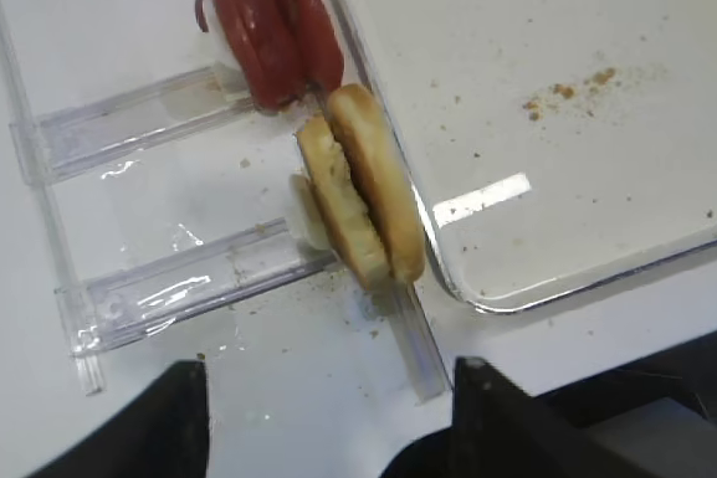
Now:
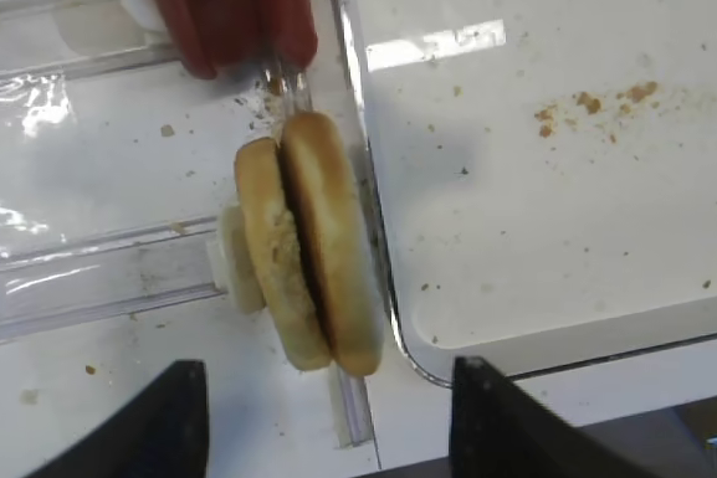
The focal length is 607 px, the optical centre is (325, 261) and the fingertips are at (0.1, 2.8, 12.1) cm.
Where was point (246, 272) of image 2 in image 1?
[315, 217]
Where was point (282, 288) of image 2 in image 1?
[341, 193]
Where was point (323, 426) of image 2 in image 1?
[399, 384]
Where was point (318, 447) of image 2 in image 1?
[398, 404]
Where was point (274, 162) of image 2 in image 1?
[323, 120]
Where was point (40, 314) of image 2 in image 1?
[158, 314]
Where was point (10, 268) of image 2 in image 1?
[134, 281]
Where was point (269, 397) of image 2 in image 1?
[350, 364]
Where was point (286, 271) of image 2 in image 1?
[342, 182]
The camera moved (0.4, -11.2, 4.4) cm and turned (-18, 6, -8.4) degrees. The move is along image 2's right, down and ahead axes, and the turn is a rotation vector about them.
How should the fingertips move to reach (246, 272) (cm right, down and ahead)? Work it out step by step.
Match in image 1: (315, 217)
Lens distortion: small
Without the rotation = (315, 217) rotated by (18, -6, 8.4) degrees = (269, 7)
Parallax in y = 7 - 272 = -265 px
Pixels from centre = 7 - 261 = -254 px
Depth = (focal length * move down - pixels from centre * move ahead) / parallax = (607 * (-11.2) - (-254) * 4.4) / (-265) = (-6798.4 - (-1117.6)) / (-265) = -5680.8 / (-265) = 21.4 cm
Right of the camera = (x - centre x) * depth / focal length = (246 - 325) * 21.4 / 607 = -2.8 cm
Down from the camera = (y - centre y) * depth / focal length = (272 - 261) * 21.4 / 607 = 0.4 cm
From the fingertips = (right, down, depth) - fingertips = (-2.8, 0.4, 21.4) - (0.1, 2.8, 12.1) = (-2.9, -2.4, 9.3) cm
Between the fingers? no
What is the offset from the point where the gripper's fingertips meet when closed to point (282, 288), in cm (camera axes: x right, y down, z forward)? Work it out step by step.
Match in image 1: (341, 193)
Lens distortion: small
Without the rotation = (341, 193) rotated by (18, -6, 8.4) degrees = (301, -15)
Parallax in y = -15 - 288 = -303 px
Pixels from centre = -15 - 261 = -276 px
Depth = (focal length * move down - pixels from centre * move ahead) / parallax = (607 * (-11.2) - (-276) * 4.4) / (-303) = (-6798.4 - (-1214.4)) / (-303) = -5584 / (-303) = 18.4 cm
Right of the camera = (x - centre x) * depth / focal length = (282 - 325) * 18.4 / 607 = -1.3 cm
Down from the camera = (y - centre y) * depth / focal length = (288 - 261) * 18.4 / 607 = 0.8 cm
From the fingertips = (right, down, depth) - fingertips = (-1.3, 0.8, 18.4) - (0.1, 2.8, 12.1) = (-1.4, -2.0, 6.3) cm
Between the fingers? no
